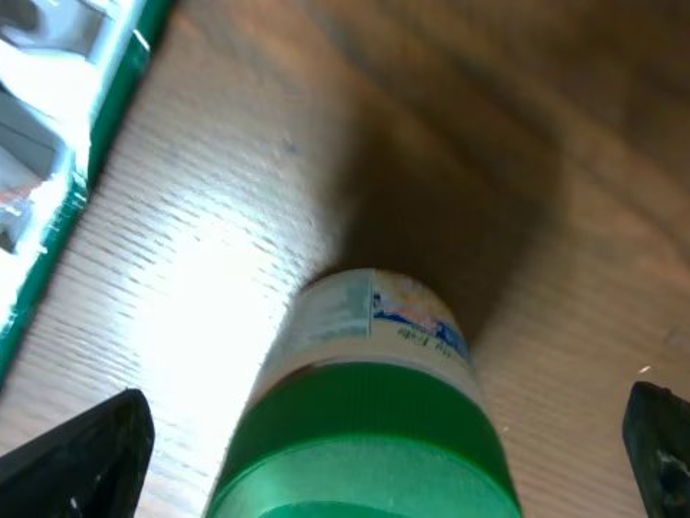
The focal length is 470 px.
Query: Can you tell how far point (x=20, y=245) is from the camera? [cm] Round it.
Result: 15
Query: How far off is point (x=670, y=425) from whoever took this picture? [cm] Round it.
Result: 8
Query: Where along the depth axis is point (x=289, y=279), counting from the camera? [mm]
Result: 163
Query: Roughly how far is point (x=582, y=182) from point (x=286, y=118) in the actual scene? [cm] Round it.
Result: 10
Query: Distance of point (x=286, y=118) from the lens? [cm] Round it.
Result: 14
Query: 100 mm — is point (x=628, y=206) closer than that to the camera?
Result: Nope
